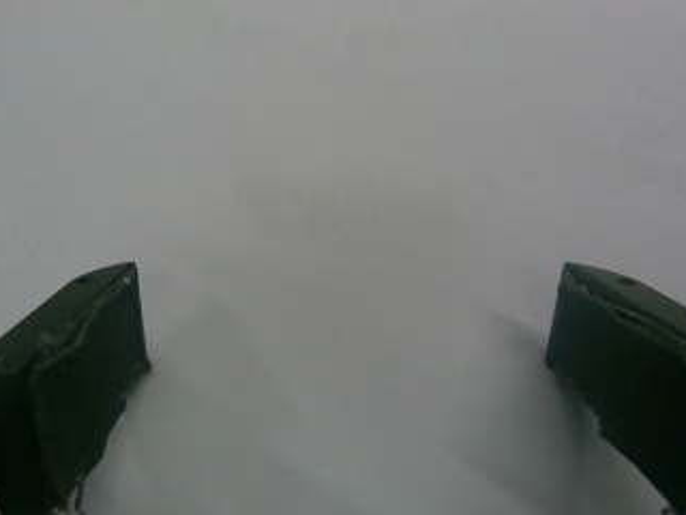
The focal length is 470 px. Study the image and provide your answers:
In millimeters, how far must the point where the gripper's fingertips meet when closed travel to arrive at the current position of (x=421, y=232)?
26

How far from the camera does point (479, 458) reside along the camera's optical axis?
0.091 meters

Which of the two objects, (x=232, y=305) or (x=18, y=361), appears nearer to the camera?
(x=18, y=361)

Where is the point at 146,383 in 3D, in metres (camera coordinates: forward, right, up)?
(0.095, -0.041, -0.026)

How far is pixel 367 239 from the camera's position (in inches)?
4.77

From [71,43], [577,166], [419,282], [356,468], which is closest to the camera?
[356,468]

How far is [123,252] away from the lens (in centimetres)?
11.4

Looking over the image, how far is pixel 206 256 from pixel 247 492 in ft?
0.183

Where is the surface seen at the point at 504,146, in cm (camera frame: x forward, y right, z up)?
(14.6, 4.9, 3.4)

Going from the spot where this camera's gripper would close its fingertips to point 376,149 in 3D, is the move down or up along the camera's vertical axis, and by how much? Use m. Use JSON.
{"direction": "up", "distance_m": 0.039}

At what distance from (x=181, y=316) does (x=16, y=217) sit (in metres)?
0.059

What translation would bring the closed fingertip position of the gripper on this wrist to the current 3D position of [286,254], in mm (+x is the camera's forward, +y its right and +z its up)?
(4, -14, 7)

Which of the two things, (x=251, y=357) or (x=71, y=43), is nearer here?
(x=251, y=357)

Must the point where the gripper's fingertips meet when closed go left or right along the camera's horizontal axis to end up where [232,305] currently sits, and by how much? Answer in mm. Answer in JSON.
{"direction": "left", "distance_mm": 26}

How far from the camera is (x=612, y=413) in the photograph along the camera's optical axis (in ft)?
0.241

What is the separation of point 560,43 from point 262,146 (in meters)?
0.126

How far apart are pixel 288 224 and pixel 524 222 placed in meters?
0.063

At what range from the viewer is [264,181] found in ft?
0.433

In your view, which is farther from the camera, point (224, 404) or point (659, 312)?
point (224, 404)

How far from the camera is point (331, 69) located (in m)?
0.167

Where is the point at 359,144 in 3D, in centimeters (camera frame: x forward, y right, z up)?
(14.3, 0.5, 3.4)

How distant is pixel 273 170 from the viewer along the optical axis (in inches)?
5.29

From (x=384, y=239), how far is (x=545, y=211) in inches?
1.80

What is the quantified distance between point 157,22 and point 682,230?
0.195 metres

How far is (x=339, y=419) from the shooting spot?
9.4 cm

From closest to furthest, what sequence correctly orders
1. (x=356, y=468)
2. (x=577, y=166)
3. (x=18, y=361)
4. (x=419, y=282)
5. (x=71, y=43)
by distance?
(x=18, y=361) < (x=356, y=468) < (x=419, y=282) < (x=577, y=166) < (x=71, y=43)

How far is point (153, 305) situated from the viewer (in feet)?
0.348
